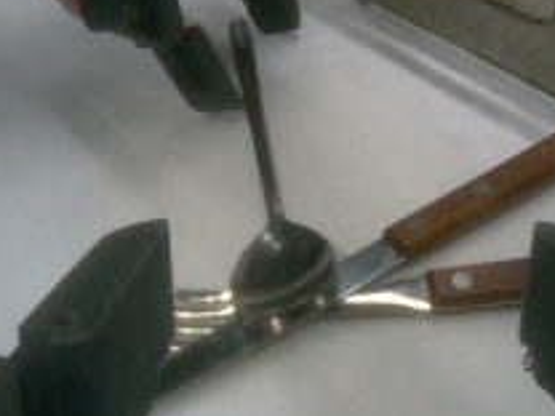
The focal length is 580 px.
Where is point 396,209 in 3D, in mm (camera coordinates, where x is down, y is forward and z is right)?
(1, 213, 44)

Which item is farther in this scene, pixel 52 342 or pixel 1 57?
pixel 1 57

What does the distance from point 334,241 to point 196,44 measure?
9.5 centimetres

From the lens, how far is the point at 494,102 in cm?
23.8

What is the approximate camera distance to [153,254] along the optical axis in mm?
92

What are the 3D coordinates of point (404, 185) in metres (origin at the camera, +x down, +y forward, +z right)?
(-0.009, 0.220, 0.048)

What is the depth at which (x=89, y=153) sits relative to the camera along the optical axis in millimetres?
263

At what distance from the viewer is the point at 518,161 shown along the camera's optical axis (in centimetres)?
20.4

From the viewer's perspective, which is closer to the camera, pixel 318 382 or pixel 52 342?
pixel 52 342

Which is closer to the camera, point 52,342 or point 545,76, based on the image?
point 52,342

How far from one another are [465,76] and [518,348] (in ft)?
0.416

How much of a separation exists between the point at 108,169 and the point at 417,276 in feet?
0.467

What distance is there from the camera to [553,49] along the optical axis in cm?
21.6

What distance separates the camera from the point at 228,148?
0.249m

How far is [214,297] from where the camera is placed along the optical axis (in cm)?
20.1

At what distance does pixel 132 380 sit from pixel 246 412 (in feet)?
0.337

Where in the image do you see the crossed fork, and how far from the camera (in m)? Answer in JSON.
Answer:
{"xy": [198, 305], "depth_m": 0.200}

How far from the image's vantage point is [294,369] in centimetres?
18.2
